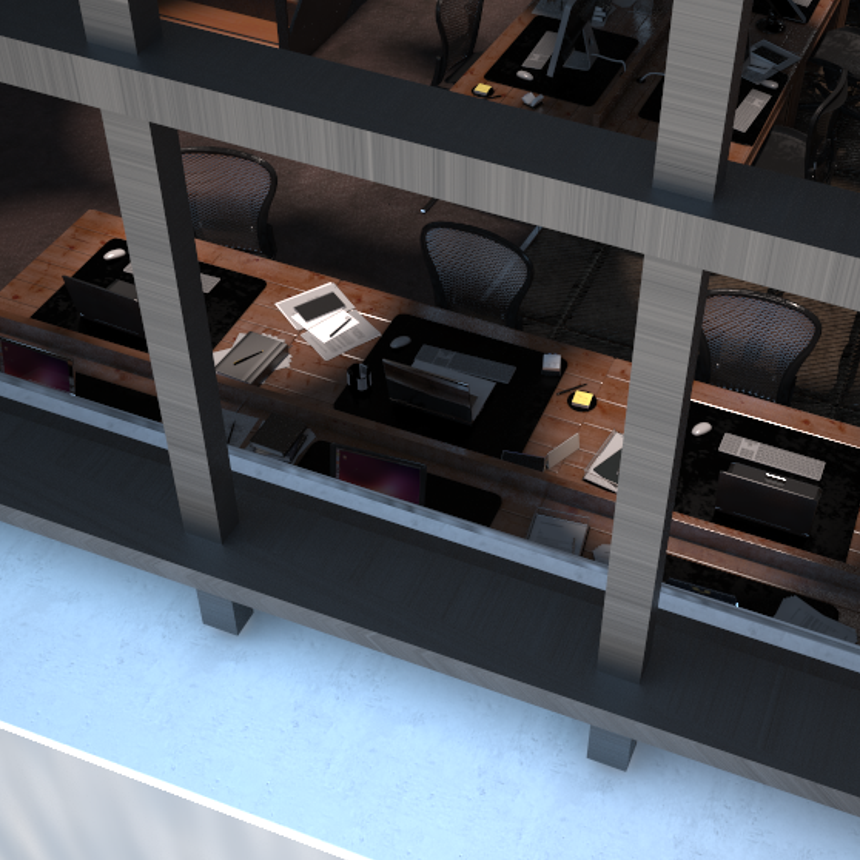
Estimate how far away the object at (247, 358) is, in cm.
600.5
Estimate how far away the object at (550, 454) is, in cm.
565.6
